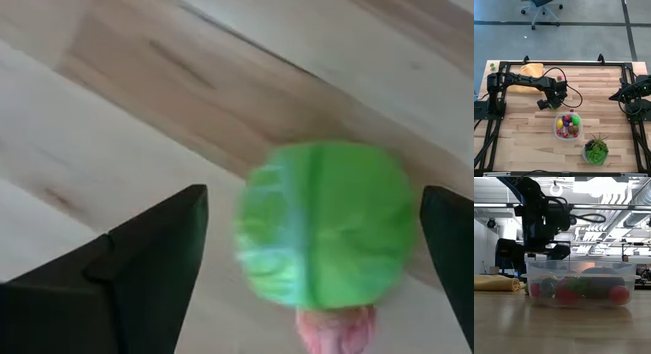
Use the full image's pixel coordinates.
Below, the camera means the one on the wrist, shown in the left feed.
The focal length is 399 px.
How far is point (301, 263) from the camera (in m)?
0.100
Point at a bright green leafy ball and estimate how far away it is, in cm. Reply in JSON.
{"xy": [321, 218], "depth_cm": 9.9}
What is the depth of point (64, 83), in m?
0.136
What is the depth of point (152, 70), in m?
0.135
